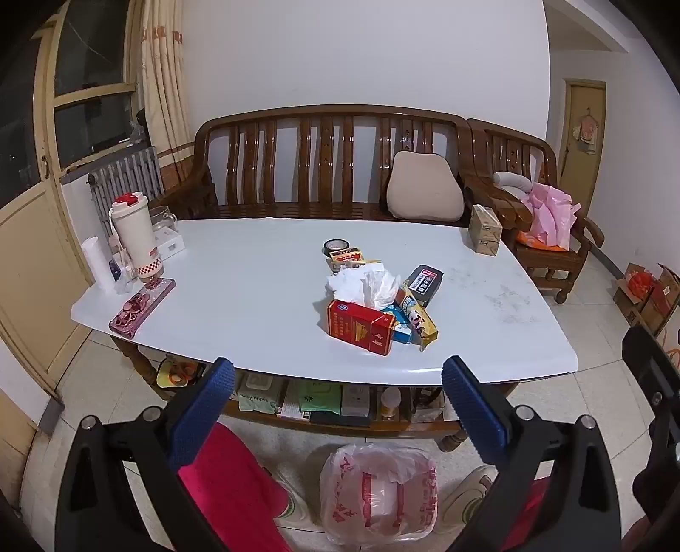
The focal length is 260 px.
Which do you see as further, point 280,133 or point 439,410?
point 280,133

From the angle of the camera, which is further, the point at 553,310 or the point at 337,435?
the point at 553,310

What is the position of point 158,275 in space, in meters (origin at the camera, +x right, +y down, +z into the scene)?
(-0.404, -0.023, 0.487)

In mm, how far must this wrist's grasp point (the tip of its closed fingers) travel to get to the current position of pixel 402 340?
243

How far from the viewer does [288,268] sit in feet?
1.675

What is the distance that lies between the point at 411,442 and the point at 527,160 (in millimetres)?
1736

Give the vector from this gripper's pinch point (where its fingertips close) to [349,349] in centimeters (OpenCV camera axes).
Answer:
(1.6, 5.3, 22.0)

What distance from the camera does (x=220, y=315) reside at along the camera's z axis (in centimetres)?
40.4

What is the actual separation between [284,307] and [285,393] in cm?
32.9

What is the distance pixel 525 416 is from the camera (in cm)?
6.0

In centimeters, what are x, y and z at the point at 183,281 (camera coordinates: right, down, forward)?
(-32.6, -0.9, 48.1)

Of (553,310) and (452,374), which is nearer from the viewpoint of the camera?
(452,374)

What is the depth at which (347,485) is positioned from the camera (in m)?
0.511

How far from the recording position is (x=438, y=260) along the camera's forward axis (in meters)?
0.528

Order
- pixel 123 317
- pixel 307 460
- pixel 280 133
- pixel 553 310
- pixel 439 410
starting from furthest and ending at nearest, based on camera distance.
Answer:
pixel 280 133, pixel 553 310, pixel 307 460, pixel 439 410, pixel 123 317

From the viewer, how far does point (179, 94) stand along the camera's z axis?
3.471ft

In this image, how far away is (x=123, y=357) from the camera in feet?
2.941

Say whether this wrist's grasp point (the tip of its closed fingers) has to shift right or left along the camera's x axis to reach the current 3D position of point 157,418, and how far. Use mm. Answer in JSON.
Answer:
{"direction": "left", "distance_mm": 58}

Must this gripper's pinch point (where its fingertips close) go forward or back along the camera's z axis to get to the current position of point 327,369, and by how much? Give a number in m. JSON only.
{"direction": "forward", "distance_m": 0.197}

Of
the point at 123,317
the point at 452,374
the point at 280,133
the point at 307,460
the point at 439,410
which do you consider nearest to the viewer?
the point at 452,374

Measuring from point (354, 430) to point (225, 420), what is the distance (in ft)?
1.509

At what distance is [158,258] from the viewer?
480 mm

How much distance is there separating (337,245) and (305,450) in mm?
607

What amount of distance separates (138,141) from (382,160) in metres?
1.522

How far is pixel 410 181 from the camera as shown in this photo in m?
1.216

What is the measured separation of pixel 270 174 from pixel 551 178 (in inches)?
70.84

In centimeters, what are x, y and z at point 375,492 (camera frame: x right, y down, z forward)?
(10.2, 57.3, 54.8)
